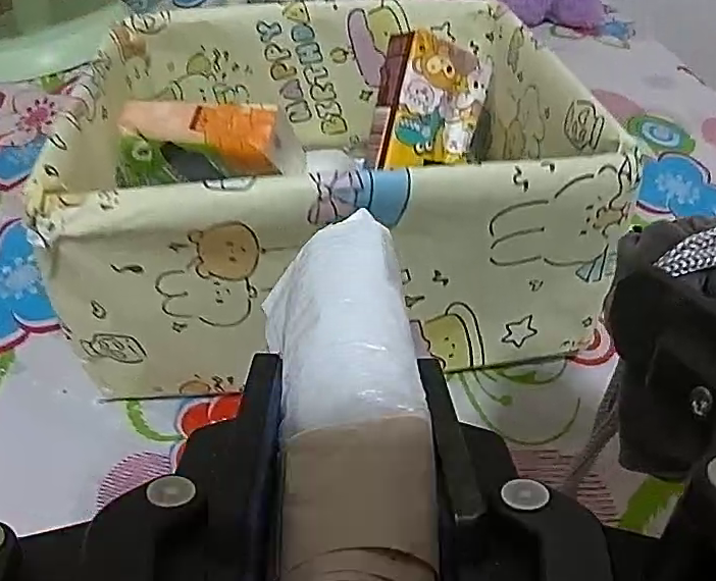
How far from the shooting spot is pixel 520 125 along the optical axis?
25.9 cm

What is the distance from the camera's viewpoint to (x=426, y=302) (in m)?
0.21

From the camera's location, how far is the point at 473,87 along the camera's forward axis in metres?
0.28

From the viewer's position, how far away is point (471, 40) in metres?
0.29

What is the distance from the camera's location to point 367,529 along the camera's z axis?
0.266 ft

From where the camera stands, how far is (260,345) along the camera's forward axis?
21.0 cm

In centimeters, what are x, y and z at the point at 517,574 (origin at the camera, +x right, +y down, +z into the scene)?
(2.1, 3.7, 7.4)

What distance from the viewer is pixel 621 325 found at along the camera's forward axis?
0.12 m

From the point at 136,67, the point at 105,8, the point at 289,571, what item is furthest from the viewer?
the point at 105,8

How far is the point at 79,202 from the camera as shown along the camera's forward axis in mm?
159

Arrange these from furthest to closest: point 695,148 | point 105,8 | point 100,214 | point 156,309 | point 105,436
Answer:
point 105,8 > point 695,148 > point 105,436 > point 156,309 > point 100,214

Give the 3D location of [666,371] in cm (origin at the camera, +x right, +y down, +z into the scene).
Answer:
(5.2, 1.5, 9.6)

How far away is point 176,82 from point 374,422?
0.24 meters

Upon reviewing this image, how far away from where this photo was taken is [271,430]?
9.9cm

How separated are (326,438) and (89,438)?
16.0 centimetres

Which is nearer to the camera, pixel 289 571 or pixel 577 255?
pixel 289 571

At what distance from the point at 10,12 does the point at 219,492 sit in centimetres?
60.2

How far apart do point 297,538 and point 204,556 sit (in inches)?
0.55

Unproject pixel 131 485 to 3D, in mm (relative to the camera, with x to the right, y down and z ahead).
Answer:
(-79, 71, 205)

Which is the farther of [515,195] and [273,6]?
[273,6]

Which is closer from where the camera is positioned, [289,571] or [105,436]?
[289,571]

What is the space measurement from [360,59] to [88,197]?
0.17 m

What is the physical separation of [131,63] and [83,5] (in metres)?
0.33
